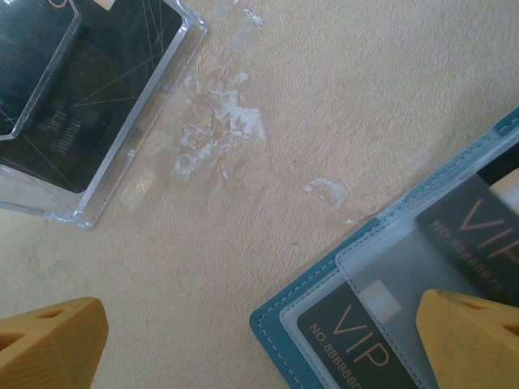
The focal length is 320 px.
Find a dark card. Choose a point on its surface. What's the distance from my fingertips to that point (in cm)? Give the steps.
Where the fingertips would meet: pixel (258, 307), depth ≈ 9.4 cm
Dark card: pixel (337, 327), depth ≈ 10.1 cm
Forward = object depth - fingertip depth = 10.1 - 9.4 = 0.7 cm
Right of the fingertips ≈ 2.5 cm
Down from the fingertips ≈ 0.9 cm
Distance = √(forward² + right² + down²) = √(0.7² + 2.5² + 0.9²) = 2.7 cm
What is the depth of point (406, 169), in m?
0.105
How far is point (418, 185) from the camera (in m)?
0.102
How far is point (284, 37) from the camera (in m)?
0.124
